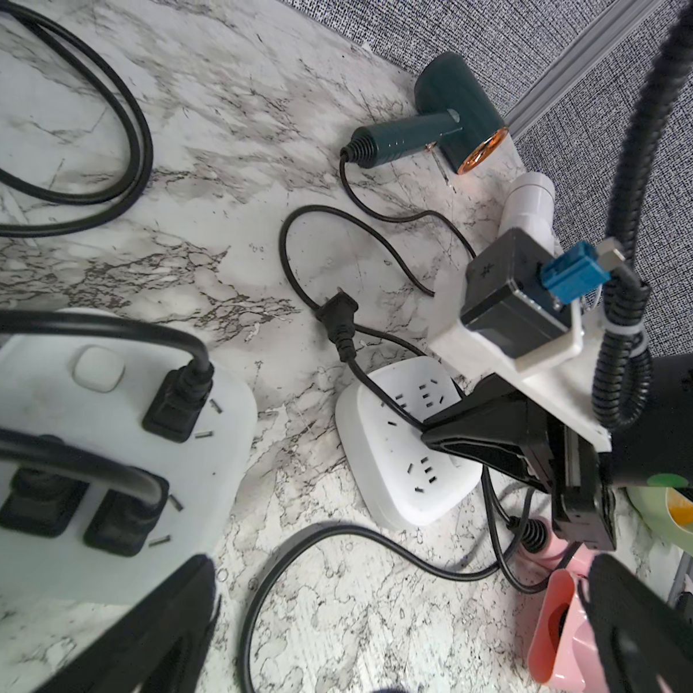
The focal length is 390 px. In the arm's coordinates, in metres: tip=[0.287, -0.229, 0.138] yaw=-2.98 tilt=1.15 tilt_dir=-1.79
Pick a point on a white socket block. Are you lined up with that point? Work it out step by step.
White socket block: pixel (414, 482)
Where the gripper would land if lowered straight down: (221, 585)
Gap right in the picture ≈ 0.094 m
Gap up in the picture ≈ 0.052 m
Picture right, in the arm's axes = (cos(yaw), sin(yaw)) = (cos(-2.98), sin(-2.98)) = (-0.987, -0.161)
Picture up, in the arm's axes = (-sin(yaw), cos(yaw)) = (0.161, -0.987)
Move = gap right * picture right + gap up * picture up = 0.094 * (-0.987, -0.161) + 0.052 * (0.161, -0.987) = (-0.084, -0.066) m
Target = tip + move = (0.287, -0.229) + (-0.084, -0.066) = (0.203, -0.295) m
Length of the move = sqrt((-0.084)^2 + (-0.066)^2) = 0.107 m
Lined up (within 0.02 m)? 0.107 >= 0.02, so no
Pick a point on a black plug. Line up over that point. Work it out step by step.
Black plug: pixel (334, 313)
Where the gripper would land if lowered straight down: (221, 585)
Gap right in the picture ≈ 0.033 m
Gap up in the picture ≈ 0.145 m
Picture right, in the arm's axes = (cos(yaw), sin(yaw)) = (cos(-2.98), sin(-2.98)) = (-0.987, -0.161)
Picture up, in the arm's axes = (-sin(yaw), cos(yaw)) = (0.161, -0.987)
Move = gap right * picture right + gap up * picture up = 0.033 * (-0.987, -0.161) + 0.145 * (0.161, -0.987) = (-0.009, -0.148) m
Target = tip + move = (0.287, -0.229) + (-0.009, -0.148) = (0.278, -0.377) m
Length of the move = sqrt((-0.009)^2 + (-0.148)^2) = 0.148 m
Lined up already (within 0.02 m)? 0.148 >= 0.02, so no
